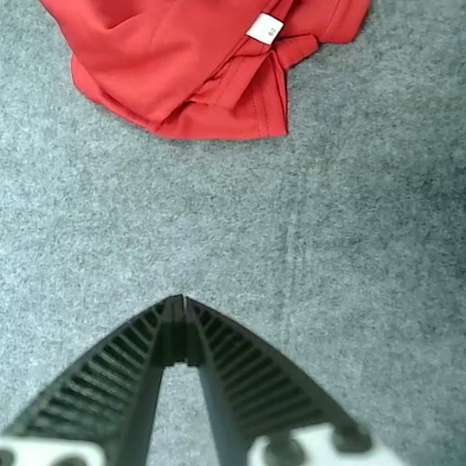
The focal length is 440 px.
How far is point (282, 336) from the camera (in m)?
0.273
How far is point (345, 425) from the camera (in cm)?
7.7
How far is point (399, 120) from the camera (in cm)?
26.5
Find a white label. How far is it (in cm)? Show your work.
Pixel: (266, 26)
Edge pixels: (255, 22), (276, 36)
Span in the image = √((276 − 255)² + (36 − 22)²) = 25 px
Real span ≈ 1.4 cm
Depth = focal length × real span ÷ span in the image = 440 × 1.4 ÷ 25 = 24.6 cm
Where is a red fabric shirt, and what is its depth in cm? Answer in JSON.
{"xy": [176, 67], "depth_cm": 26.2}
